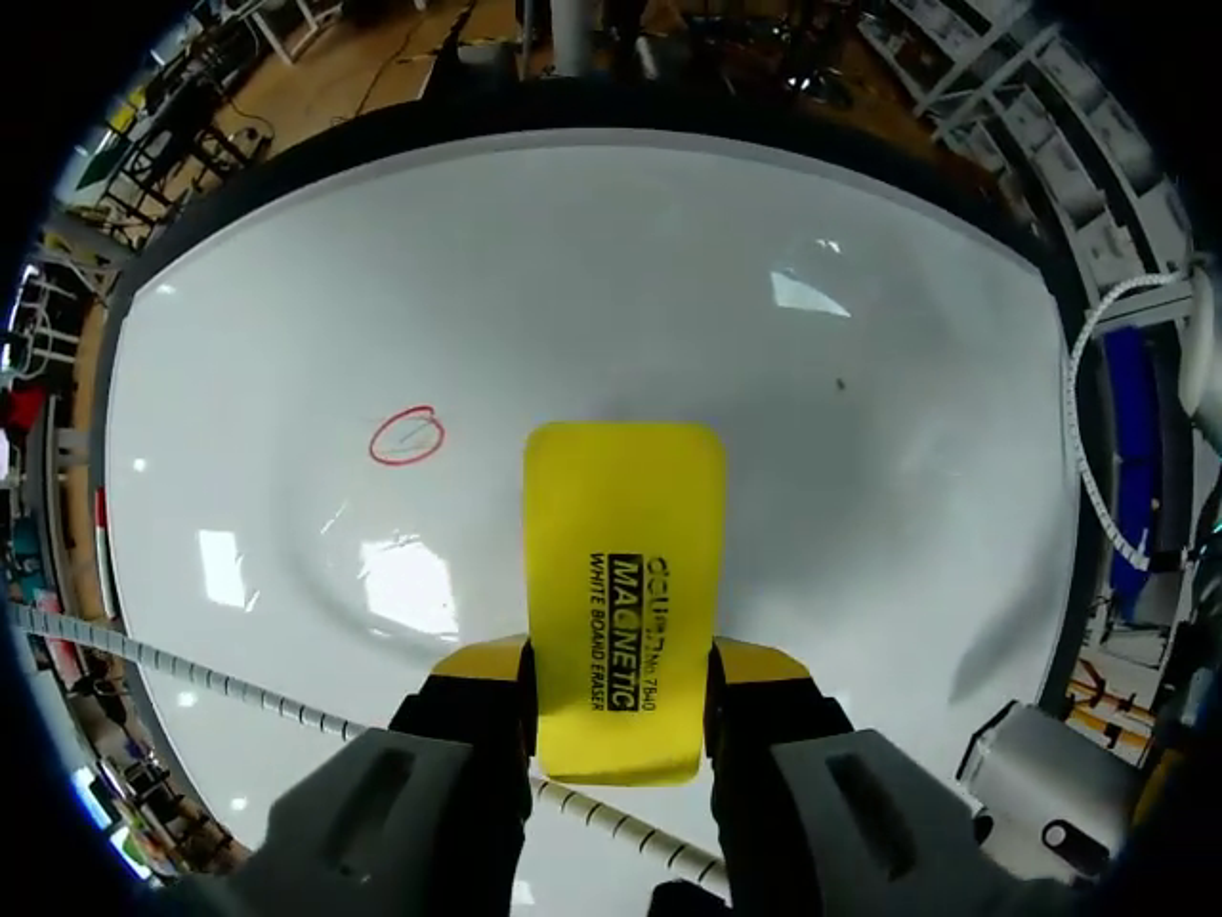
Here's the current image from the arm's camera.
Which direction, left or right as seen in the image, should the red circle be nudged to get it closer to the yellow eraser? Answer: Right.
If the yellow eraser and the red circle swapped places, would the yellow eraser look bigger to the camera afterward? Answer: No.
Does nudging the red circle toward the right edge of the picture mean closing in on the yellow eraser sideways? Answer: Yes.
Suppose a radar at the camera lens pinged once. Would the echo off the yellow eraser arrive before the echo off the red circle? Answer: Yes.
